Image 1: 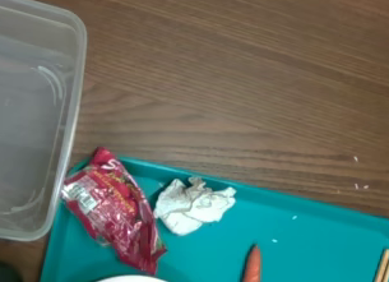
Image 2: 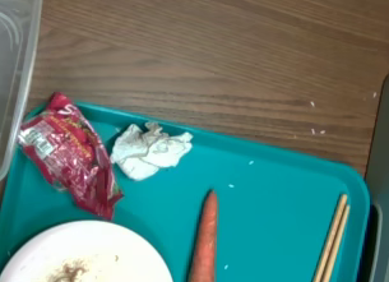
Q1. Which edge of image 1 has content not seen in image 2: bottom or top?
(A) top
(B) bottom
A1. A

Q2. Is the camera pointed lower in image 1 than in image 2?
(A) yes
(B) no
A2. B

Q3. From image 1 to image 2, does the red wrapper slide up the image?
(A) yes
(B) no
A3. A

